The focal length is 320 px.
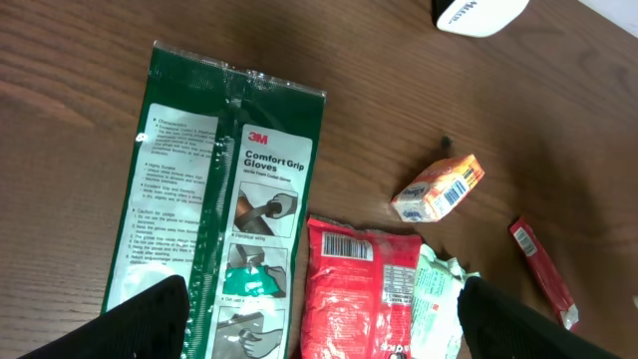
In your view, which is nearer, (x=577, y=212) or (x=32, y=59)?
(x=32, y=59)

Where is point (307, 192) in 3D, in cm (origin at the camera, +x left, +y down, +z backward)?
(1.2, 1.1, -28.0)

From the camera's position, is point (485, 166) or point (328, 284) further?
point (485, 166)

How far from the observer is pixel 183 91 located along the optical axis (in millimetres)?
245

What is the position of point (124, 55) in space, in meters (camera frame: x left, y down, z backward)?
(0.150, -0.095, -0.244)

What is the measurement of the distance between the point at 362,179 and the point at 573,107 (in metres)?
0.349

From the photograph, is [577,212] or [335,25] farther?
[577,212]

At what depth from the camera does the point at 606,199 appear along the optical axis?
45.1 centimetres

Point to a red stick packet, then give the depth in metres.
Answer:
(543, 274), 0.370 metres

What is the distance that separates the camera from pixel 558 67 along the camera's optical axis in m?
0.436

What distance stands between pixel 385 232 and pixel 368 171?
6.1cm

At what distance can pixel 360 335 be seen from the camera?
26.0 cm

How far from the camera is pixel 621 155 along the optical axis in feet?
1.551

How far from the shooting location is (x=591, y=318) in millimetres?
419

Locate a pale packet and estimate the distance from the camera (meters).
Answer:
(434, 300), 0.294 meters

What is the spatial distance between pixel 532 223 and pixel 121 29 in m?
0.468

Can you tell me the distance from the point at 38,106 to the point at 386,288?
0.951ft

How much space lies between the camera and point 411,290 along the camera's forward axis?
27.8 centimetres

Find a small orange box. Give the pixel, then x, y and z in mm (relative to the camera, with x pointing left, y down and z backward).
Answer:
[439,187], at (-101, 6, -277)

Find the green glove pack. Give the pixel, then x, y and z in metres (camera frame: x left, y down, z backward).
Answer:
[220,200], at (0.077, 0.016, -0.247)

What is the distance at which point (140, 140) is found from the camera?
237 mm
